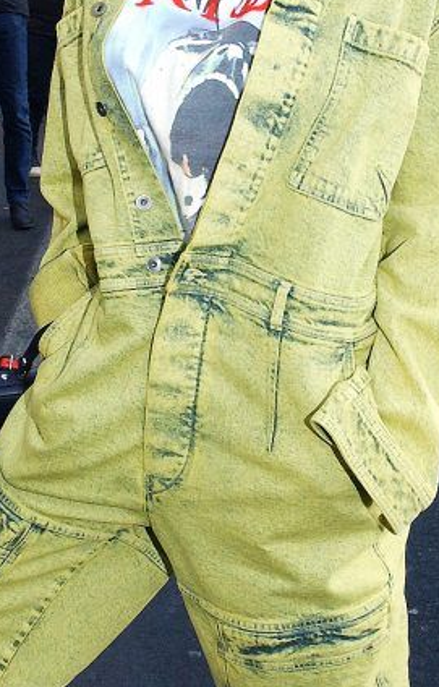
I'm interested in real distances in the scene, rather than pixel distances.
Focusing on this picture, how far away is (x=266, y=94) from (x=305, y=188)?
0.13 m

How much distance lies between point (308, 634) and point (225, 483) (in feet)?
0.73

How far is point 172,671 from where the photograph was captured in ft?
10.2

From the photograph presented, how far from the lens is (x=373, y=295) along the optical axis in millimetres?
1687

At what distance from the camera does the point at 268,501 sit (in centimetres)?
167

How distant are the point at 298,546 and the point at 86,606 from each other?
1.17 feet

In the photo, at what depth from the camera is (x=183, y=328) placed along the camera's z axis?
166 centimetres

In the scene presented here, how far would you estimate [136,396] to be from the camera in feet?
5.58

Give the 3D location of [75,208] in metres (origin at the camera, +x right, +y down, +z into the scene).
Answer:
(-0.21, -0.20, 1.94)

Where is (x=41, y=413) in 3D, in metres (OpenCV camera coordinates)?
(-0.23, 0.09, 1.76)

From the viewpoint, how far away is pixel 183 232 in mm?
1725

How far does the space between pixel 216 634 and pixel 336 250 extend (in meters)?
0.53

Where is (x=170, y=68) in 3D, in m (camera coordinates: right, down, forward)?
(-0.06, -0.36, 1.74)

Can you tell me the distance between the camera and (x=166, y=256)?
1.71 m

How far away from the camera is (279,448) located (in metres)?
1.65

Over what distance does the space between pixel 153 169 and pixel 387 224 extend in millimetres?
311

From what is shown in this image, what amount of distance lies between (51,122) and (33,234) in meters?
5.07

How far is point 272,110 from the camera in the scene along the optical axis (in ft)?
5.41
